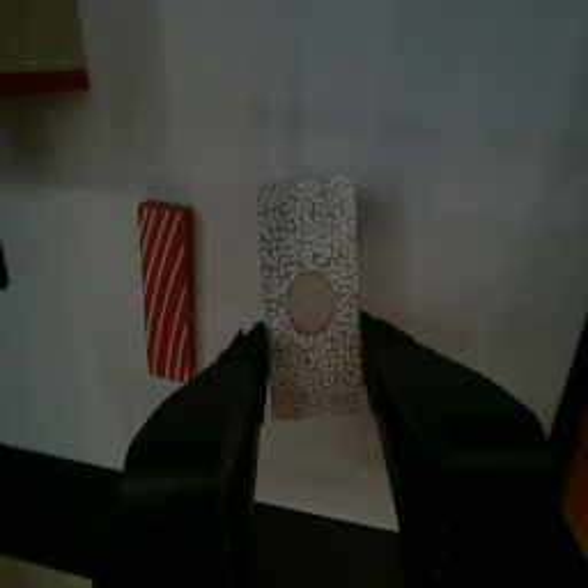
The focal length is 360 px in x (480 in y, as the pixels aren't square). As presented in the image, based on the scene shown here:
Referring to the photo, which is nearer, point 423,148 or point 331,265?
point 331,265

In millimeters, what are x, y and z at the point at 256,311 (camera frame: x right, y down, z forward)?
(-22, 8, 202)

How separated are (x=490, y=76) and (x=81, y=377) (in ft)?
0.881

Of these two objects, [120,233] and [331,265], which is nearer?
[331,265]

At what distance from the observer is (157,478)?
7.0 centimetres

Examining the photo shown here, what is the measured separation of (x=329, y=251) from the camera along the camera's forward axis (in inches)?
5.12

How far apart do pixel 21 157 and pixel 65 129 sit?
3.4 centimetres

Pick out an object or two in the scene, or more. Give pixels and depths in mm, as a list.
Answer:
- rice packet [306, 295]: 132 mm
- mat [458, 253]: 171 mm
- red striped bar [166, 285]: 196 mm

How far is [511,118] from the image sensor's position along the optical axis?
152mm

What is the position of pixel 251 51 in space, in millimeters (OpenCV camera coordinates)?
(-20, -84, 166)

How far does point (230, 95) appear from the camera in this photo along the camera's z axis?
173mm

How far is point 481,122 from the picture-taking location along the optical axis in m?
0.155

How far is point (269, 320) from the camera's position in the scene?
13.5 cm

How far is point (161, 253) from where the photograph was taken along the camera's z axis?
19.1 centimetres

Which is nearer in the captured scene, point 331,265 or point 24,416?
point 331,265

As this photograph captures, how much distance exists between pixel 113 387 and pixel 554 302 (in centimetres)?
25.7

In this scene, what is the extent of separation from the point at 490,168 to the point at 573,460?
12.3 centimetres

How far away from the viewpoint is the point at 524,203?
0.159 metres
